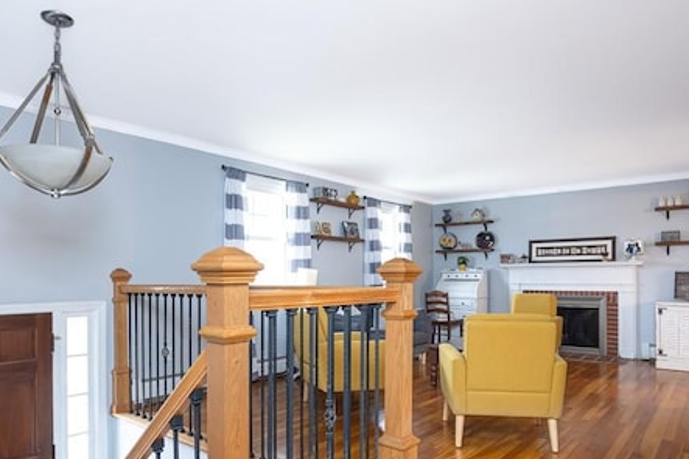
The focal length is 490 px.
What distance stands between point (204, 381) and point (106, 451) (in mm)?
2940

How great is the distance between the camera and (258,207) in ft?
18.3

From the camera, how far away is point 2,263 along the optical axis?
11.1 ft

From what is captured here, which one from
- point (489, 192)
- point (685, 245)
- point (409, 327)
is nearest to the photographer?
point (409, 327)

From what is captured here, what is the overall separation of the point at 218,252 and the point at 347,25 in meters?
1.73

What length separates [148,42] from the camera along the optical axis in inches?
112

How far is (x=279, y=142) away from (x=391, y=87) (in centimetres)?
165

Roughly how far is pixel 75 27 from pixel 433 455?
10.7ft

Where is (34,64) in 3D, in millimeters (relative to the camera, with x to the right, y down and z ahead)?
(-1939, -1026, 3051)

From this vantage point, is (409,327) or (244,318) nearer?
(244,318)

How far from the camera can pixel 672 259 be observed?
22.5 ft

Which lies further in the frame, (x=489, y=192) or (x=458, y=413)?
(x=489, y=192)

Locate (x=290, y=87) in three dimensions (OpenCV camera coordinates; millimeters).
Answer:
(-390, -981, 3529)

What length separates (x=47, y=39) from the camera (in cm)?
274

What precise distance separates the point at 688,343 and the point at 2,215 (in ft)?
23.9

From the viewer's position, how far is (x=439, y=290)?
8.11 m

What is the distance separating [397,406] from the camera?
86.1 inches

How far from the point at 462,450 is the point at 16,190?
3.64 metres

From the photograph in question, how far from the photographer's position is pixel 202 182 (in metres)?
4.88

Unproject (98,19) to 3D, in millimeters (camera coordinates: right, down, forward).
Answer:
(-1271, -1076, 2556)

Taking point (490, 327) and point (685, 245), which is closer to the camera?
point (490, 327)

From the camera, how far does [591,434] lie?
142 inches

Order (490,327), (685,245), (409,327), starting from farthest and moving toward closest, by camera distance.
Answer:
(685,245)
(490,327)
(409,327)
